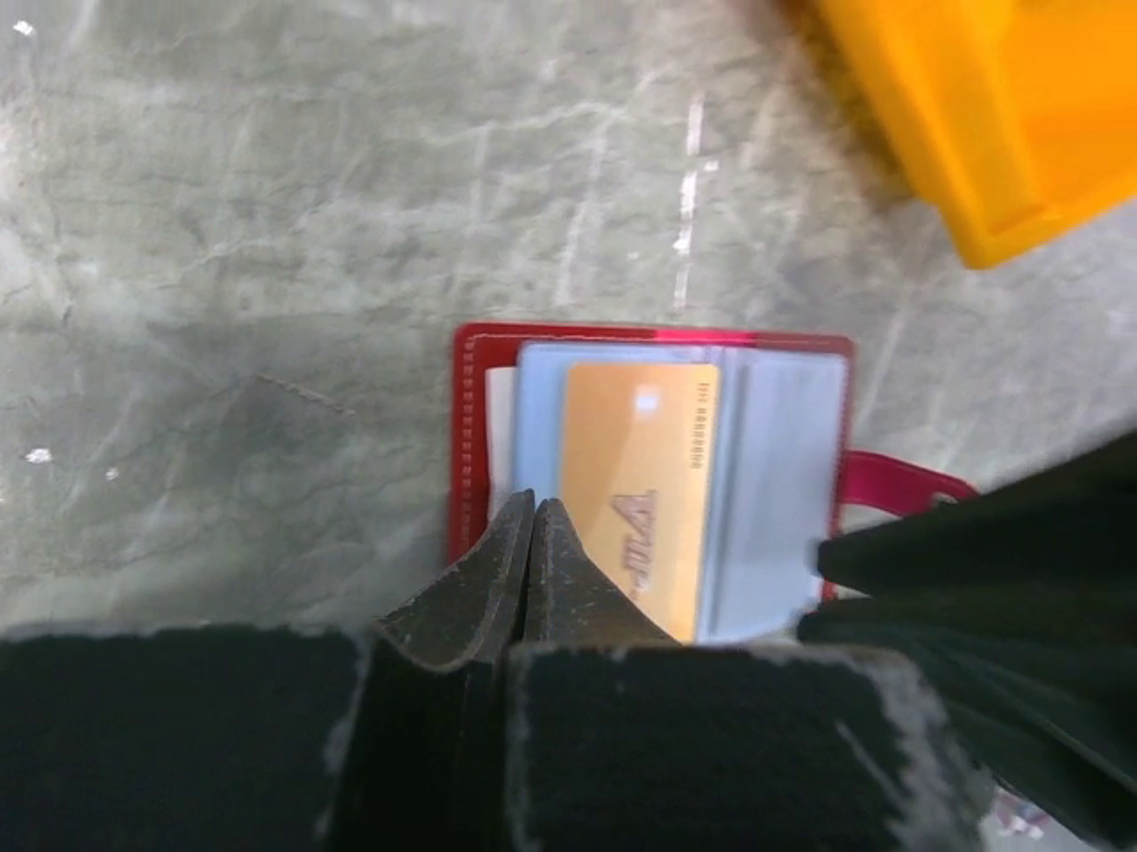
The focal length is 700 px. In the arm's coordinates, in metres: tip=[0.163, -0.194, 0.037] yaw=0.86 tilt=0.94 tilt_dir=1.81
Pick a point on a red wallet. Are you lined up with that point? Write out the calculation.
Red wallet: at (874, 480)
Spot straight below the gripper: (479, 490)
Gap right in the image ≈ 0.162 m
Gap up in the image ≈ -0.018 m
Image right, in the arm's axes = (cos(yaw), sin(yaw)) = (cos(0.86), sin(0.86)) = (0.652, 0.758)
Image up, in the arm's axes = (-sin(yaw), cos(yaw)) = (-0.758, 0.652)
Move = gap right · image right + gap up · image up = 0.162 · (0.652, 0.758) + (-0.018) · (-0.758, 0.652) = (0.119, 0.111) m
New position = tip + move = (0.163, -0.194) + (0.119, 0.111) = (0.282, -0.083) m
Length of the move = √(0.119² + 0.111²) = 0.163 m
Lined up (within 0.02 m)? 0.163 ≥ 0.02, so no
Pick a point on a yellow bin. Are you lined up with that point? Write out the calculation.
Yellow bin: at (1004, 98)
Spot straight below the gripper: (479, 490)
Gap right in the image ≈ 0.147 m
Gap up in the image ≈ 0.105 m
Image right, in the arm's axes = (cos(yaw), sin(yaw)) = (cos(0.86), sin(0.86)) = (0.652, 0.758)
Image up, in the arm's axes = (-sin(yaw), cos(yaw)) = (-0.758, 0.652)
Move = gap right · image right + gap up · image up = 0.147 · (0.652, 0.758) + 0.105 · (-0.758, 0.652) = (0.016, 0.180) m
New position = tip + move = (0.163, -0.194) + (0.016, 0.180) = (0.179, -0.014) m
Length of the move = √(0.016² + 0.180²) = 0.181 m
Lined up (within 0.02 m)? 0.181 ≥ 0.02, so no
